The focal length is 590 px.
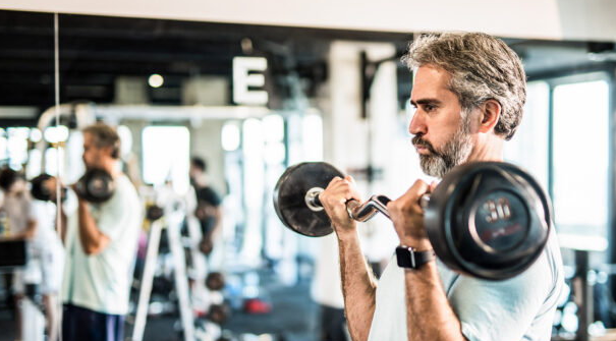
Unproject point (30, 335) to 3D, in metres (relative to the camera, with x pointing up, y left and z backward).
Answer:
(-0.78, 1.31, -2.79)

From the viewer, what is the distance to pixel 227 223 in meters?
6.46

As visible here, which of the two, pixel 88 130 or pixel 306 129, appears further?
pixel 306 129

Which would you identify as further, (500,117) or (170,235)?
(170,235)

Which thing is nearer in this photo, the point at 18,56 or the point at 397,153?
the point at 18,56

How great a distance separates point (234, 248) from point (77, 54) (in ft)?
11.3

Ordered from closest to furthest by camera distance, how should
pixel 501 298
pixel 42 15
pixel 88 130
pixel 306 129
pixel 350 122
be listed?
1. pixel 501 298
2. pixel 42 15
3. pixel 88 130
4. pixel 350 122
5. pixel 306 129

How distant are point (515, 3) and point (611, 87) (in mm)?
1183

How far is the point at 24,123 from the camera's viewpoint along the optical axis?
285cm

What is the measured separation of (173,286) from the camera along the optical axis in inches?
216

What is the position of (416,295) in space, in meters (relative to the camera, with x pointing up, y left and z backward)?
(-0.22, -0.19, -1.03)

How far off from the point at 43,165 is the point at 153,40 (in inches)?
76.5

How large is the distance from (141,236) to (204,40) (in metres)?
1.53

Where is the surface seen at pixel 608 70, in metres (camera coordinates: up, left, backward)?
(0.63, -1.90, -3.75)

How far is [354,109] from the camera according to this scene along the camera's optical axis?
4.11 meters

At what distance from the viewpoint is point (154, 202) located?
14.1 ft

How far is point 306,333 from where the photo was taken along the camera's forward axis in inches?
219

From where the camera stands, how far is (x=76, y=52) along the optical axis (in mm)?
3543

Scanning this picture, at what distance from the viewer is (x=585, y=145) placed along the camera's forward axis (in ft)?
13.5

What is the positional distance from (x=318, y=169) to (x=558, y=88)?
2910 mm

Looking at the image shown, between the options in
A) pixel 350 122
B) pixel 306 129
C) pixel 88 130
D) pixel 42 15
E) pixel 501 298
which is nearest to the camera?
pixel 501 298

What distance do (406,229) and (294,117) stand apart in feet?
16.1

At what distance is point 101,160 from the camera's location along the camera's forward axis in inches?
119
